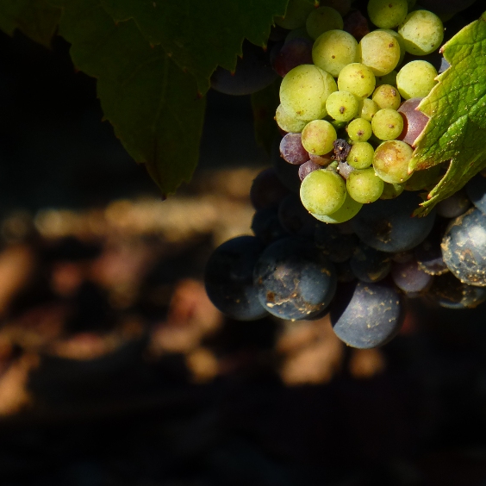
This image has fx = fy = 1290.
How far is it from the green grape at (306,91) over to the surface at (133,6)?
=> Around 3.6 cm
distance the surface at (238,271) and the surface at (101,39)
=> Around 6.1 cm
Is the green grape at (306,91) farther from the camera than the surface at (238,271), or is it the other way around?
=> The surface at (238,271)
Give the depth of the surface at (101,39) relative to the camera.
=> Around 27.1 cm
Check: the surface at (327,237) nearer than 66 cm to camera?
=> Yes
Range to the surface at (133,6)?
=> Around 24.2 cm
